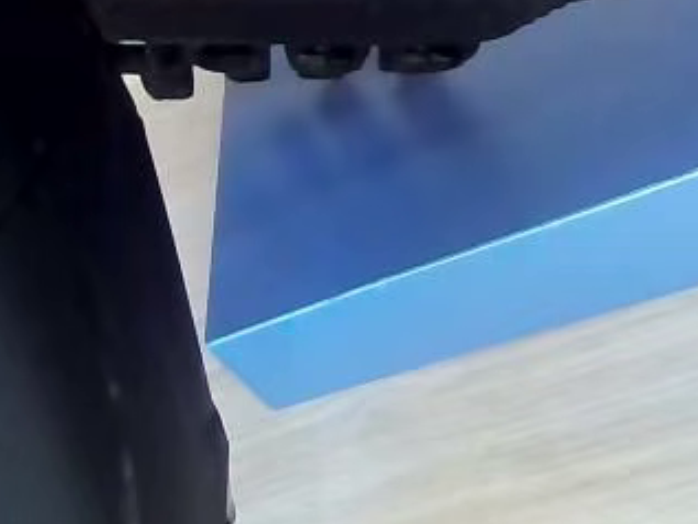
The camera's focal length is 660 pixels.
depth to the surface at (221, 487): 3.2 inches
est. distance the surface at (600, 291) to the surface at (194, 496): 3.8 inches
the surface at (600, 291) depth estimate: 5.5 inches
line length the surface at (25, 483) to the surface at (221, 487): 1.4 inches
